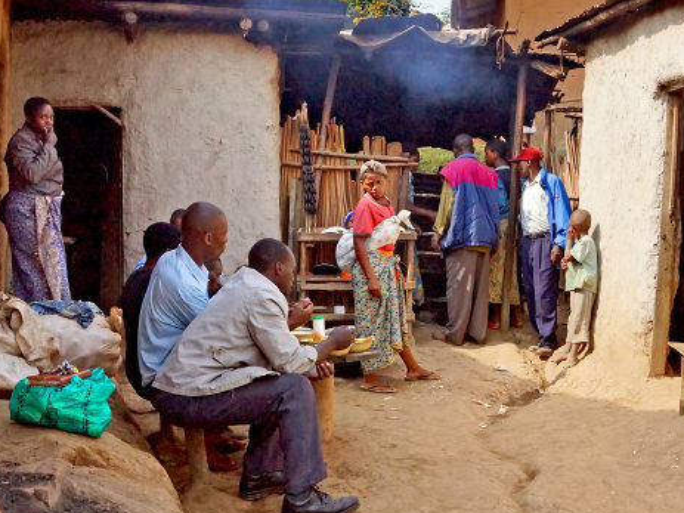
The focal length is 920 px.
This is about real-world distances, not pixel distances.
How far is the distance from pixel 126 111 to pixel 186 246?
14.2ft

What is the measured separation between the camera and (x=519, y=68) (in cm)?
1027

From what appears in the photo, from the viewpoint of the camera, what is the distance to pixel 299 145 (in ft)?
31.0

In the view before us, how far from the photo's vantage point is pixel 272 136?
9143 millimetres

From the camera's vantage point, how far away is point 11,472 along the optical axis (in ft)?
11.6

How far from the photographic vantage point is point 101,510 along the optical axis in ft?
11.2

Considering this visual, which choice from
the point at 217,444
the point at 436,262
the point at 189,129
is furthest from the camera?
the point at 436,262

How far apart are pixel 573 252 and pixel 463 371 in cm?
148

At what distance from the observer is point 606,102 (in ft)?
27.2

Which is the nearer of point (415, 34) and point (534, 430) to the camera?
point (534, 430)

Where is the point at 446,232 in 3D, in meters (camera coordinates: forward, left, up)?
(9.86, -1.12, 0.25)

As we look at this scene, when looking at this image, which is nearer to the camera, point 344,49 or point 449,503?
point 449,503

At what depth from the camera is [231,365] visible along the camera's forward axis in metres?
4.57

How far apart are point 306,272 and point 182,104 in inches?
80.2

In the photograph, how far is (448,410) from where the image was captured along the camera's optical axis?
7332mm

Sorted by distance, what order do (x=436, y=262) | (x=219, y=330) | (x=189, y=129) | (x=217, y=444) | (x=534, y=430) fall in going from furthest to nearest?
(x=436, y=262), (x=189, y=129), (x=534, y=430), (x=217, y=444), (x=219, y=330)

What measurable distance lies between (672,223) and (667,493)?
2.64 meters

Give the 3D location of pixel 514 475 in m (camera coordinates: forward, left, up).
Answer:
(5.76, -1.08, -1.37)

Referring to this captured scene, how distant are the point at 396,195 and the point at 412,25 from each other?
5.72 ft

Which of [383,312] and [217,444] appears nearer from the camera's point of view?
[217,444]

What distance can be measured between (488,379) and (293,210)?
8.34 ft

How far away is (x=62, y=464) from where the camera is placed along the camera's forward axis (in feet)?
12.3

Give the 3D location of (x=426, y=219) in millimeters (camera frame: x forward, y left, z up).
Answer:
(11255, -1022, 448)
